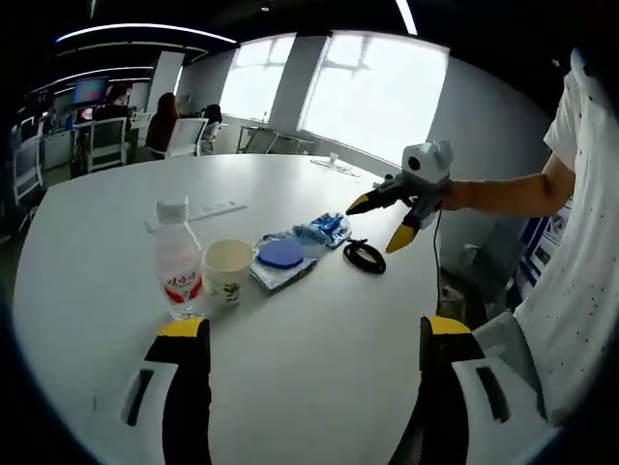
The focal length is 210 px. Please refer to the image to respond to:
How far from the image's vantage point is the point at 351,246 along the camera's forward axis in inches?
20.21

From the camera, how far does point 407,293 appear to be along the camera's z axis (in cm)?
42.1

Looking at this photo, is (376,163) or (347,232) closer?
(347,232)

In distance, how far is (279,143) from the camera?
255.5cm

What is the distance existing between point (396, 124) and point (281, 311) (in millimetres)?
2486

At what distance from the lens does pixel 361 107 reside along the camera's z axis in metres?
2.222

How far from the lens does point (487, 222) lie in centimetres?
171.2

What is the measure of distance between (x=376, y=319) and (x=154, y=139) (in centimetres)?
228.0

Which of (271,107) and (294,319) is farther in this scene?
(271,107)

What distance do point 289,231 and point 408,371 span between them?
1.332ft

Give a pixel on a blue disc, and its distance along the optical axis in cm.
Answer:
[281, 258], 39.5 cm

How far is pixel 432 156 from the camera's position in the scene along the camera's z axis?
0.833ft

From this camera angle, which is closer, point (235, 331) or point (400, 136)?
point (235, 331)

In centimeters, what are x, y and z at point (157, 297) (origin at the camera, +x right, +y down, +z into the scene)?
(-23.8, 10.1, 22.7)

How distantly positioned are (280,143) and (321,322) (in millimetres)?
2645

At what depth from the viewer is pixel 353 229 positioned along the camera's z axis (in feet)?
2.111

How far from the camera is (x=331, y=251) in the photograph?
491 mm

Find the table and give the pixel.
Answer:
(318, 339)

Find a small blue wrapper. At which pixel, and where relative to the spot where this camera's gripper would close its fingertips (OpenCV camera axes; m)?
(329, 229), offset (0.041, -0.055, 0.402)

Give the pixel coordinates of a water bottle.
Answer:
(180, 262)

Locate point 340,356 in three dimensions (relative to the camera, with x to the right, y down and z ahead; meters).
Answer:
(0.038, 0.180, 0.249)
